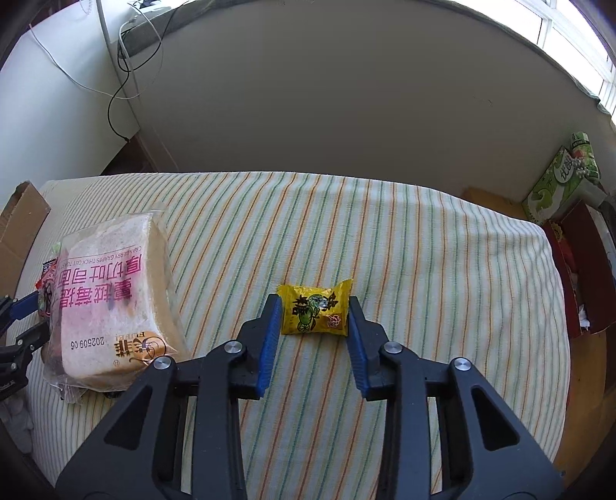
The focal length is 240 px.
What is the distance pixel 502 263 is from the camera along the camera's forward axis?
0.416 ft

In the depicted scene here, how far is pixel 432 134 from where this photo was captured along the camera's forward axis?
423 millimetres

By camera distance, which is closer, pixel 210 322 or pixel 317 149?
pixel 210 322

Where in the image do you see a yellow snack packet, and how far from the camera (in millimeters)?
(314,312), 112 millimeters

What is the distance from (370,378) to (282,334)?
2.46 inches

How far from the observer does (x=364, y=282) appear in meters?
0.131

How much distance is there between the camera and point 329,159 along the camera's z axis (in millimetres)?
530

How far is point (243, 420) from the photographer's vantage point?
0.093 meters

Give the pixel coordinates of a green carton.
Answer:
(562, 181)

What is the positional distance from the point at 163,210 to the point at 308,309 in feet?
0.479

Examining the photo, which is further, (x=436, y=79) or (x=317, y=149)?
(x=317, y=149)

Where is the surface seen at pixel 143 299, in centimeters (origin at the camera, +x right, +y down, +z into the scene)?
(-8.4, 2.8, 9.6)

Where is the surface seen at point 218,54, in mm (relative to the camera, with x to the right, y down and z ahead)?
(-182, -379, 336)

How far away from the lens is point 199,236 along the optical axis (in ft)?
0.504

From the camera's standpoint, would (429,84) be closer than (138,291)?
No

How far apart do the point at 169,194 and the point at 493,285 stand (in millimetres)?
261

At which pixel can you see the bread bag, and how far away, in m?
[112, 300], 0.088 m

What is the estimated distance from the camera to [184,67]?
35.3 centimetres

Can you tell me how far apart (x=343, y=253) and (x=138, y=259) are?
122 mm

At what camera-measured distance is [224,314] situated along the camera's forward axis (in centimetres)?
12.5

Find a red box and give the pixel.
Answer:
(583, 277)
